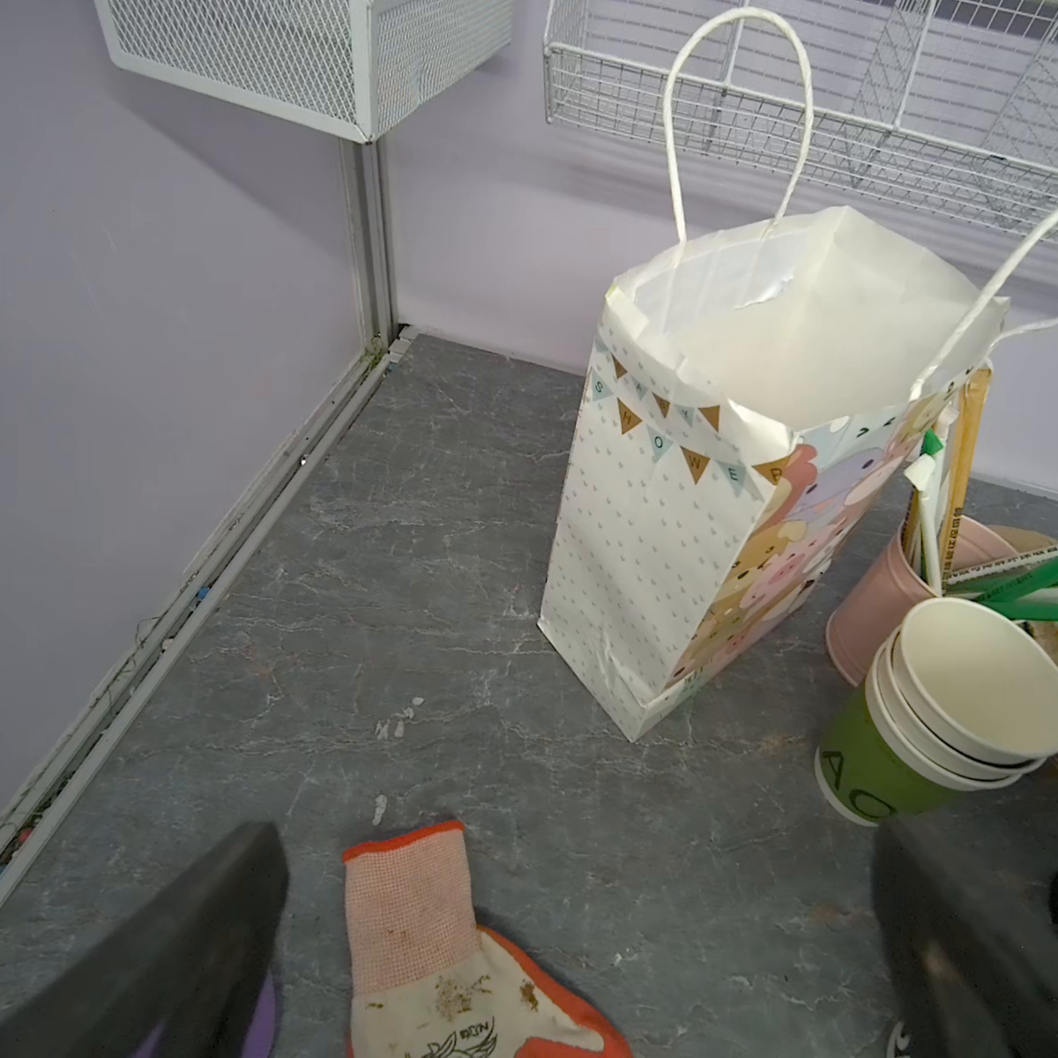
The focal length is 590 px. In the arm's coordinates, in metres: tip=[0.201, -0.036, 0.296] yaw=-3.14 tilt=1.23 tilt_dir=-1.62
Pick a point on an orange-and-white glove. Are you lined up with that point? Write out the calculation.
Orange-and-white glove: pixel (450, 994)
Going straight down, the gripper lands at: (474, 1031)
Error right in the image ≈ -0.013 m
Error up in the image ≈ 0.014 m
Image right, in the arm's axes = (cos(yaw), sin(yaw)) = (cos(-3.14), sin(-3.14)) = (-1.000, -0.002)
Image up, in the arm's axes = (-sin(yaw), cos(yaw)) = (0.002, -1.000)
Move = error right × image right + error up × image up = -0.013 × (-1.000, -0.002) + 0.014 × (0.002, -1.000) = (0.013, -0.014) m
New position = tip + move = (0.201, -0.036) + (0.013, -0.014) = (0.214, -0.050) m
Length of the move = √(0.013² + (-0.014)²) = 0.019 m
Lined up (within 0.02 m)? 0.019 < 0.02, so yes
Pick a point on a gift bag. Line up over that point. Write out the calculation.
Gift bag: pixel (786, 346)
Going straight down, the gripper lands at: (474, 1031)
Error right in the image ≈ 0.182 m
Error up in the image ≈ 0.356 m
Image right, in the arm's axes = (cos(yaw), sin(yaw)) = (cos(-3.14), sin(-3.14)) = (-1.000, -0.002)
Image up, in the arm's axes = (-sin(yaw), cos(yaw)) = (0.002, -1.000)
Move = error right × image right + error up × image up = 0.182 × (-1.000, -0.002) + 0.356 × (0.002, -1.000) = (-0.181, -0.356) m
New position = tip + move = (0.201, -0.036) + (-0.181, -0.356) = (0.020, -0.392) m
Length of the move = √((-0.181)² + (-0.356)²) = 0.399 m
Lined up before moving (within 0.02 m)? 0.399 ≥ 0.02, so no
